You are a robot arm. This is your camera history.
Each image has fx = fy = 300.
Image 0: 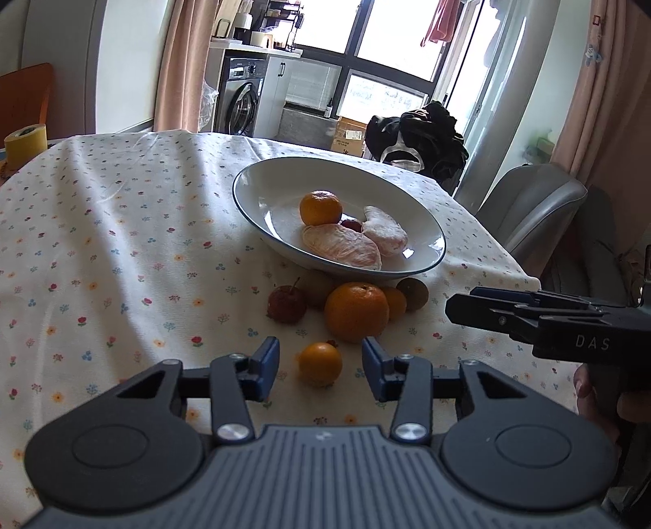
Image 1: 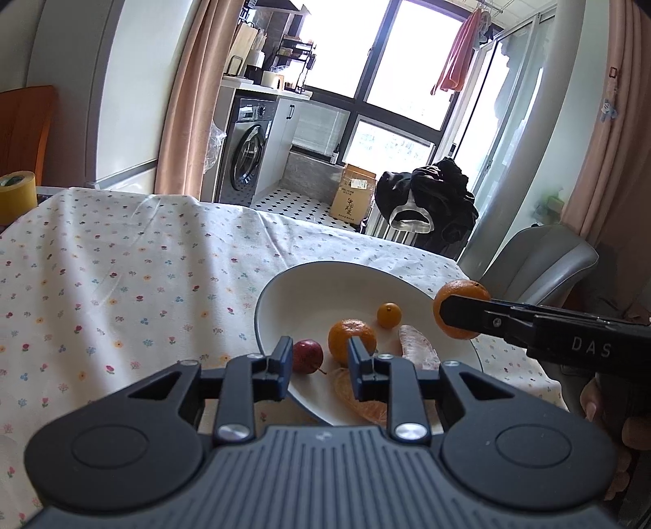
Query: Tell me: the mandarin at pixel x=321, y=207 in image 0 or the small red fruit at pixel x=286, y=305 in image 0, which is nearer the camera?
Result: The small red fruit.
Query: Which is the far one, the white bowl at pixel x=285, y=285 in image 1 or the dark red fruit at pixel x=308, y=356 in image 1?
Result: The white bowl.
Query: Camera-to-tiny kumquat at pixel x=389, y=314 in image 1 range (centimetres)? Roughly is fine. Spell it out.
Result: Twenty-nine centimetres.
